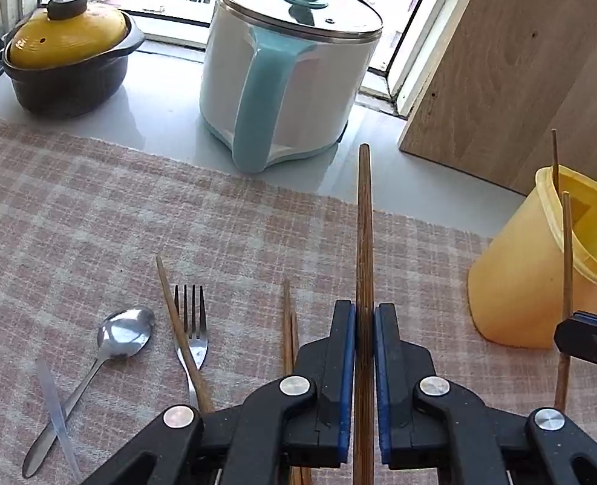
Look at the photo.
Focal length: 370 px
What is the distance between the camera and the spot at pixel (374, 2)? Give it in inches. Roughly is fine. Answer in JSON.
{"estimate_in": 17}
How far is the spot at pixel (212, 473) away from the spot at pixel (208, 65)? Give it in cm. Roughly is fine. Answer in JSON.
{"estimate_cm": 35}
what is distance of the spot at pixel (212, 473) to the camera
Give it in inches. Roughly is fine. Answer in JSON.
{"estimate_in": 3}
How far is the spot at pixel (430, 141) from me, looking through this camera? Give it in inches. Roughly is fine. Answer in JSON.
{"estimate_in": 17}
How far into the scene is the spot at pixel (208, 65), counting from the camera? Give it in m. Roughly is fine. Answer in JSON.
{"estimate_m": 0.33}
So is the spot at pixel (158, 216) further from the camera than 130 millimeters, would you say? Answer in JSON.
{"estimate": true}
